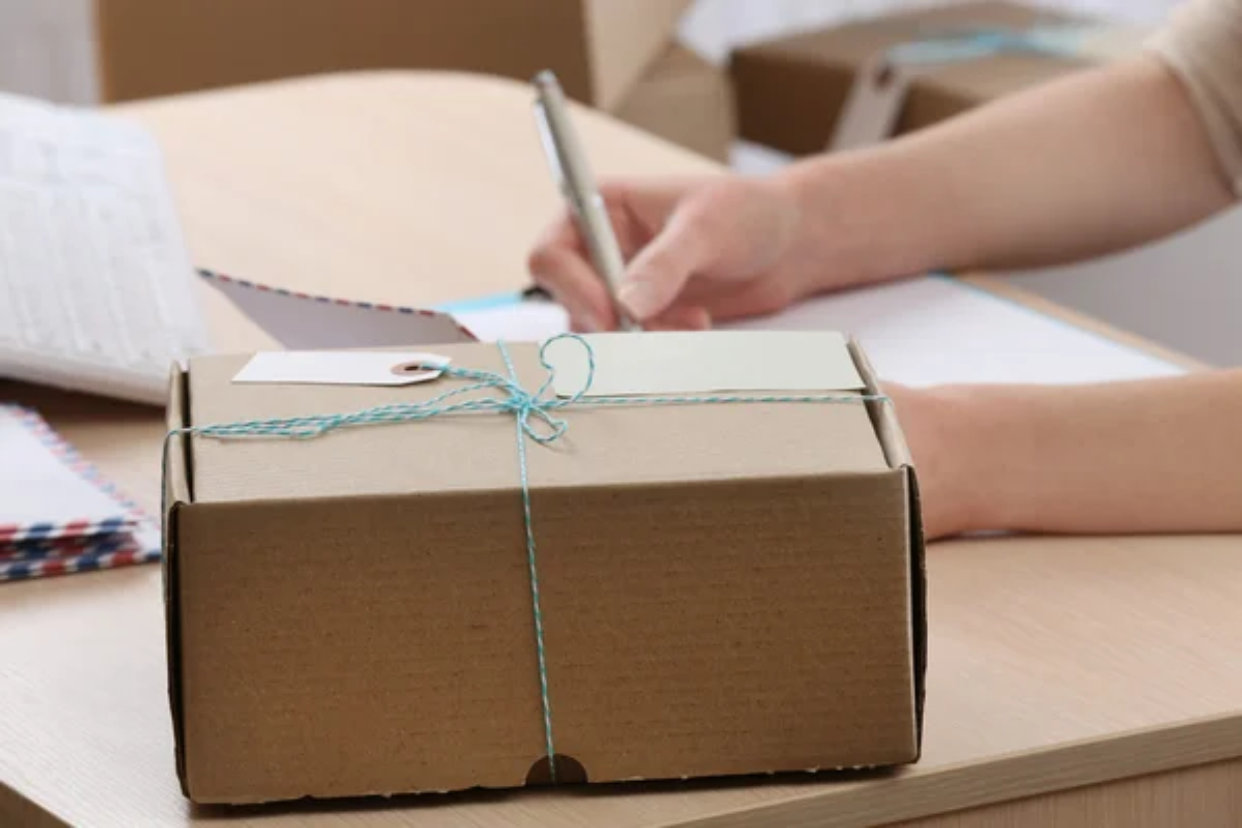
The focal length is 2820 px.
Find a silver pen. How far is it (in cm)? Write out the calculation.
Location: (578, 187)
Endpoints: (539, 73), (632, 330)
Apparent size = √((632 - 539)² + (330 - 73)²) = 273 px
True size ≈ 12.6 cm
Distance from the camera = focal length · true size / apparent size = 2820 · 12.6 / 273 = 130.2 cm
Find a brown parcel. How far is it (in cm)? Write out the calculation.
Location: (632, 593)
Endpoints: (166, 593), (924, 593)
Apparent size = 924 - 166 = 758 px
True size ≈ 23.5 cm
Distance from the camera = focal length · true size / apparent size = 2820 · 23.5 / 758 = 87.4 cm
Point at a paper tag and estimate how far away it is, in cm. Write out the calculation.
Location: (708, 361)
Endpoints: (551, 365), (853, 365)
Apparent size = 853 - 551 = 302 px
True size ≈ 10.1 cm
Distance from the camera = focal length · true size / apparent size = 2820 · 10.1 / 302 = 94.3 cm
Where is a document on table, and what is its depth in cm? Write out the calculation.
Location: (909, 338)
Endpoints: (456, 313), (1176, 369)
Apparent size = √((1176 - 456)² + (369 - 313)²) = 722 px
True size ≈ 32.8 cm
Distance from the camera = focal length · true size / apparent size = 2820 · 32.8 / 722 = 128.1 cm
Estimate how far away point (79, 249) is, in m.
1.259
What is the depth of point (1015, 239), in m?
1.425
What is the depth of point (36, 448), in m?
1.121
